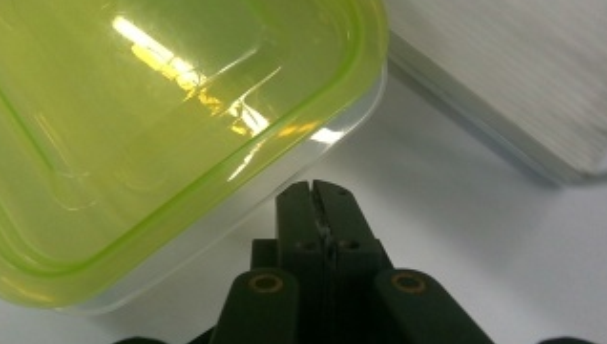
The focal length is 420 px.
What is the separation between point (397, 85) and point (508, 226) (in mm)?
65

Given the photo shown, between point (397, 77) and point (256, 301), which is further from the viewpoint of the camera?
point (397, 77)

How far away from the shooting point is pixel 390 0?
0.482ft

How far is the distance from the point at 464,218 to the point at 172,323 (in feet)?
0.362

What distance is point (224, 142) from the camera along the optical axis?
146mm

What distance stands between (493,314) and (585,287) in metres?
0.035

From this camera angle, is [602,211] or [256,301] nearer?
[256,301]

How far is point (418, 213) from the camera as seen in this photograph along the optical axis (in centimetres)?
15.2

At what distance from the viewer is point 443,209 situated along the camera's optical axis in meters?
0.153

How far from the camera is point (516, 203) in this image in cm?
15.5

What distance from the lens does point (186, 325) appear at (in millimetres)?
139

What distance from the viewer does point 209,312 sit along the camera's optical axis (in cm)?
14.1

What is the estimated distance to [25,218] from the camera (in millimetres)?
138

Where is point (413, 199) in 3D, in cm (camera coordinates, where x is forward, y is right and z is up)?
(15.2, 3.9, -1.0)

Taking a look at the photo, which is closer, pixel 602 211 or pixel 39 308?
pixel 39 308

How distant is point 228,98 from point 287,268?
0.275 ft

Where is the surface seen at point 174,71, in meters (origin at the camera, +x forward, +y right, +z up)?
(0.146, -0.046, 0.035)

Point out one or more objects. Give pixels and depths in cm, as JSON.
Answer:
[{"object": "yellow-green lid", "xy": [102, 107], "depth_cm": 14.2}]
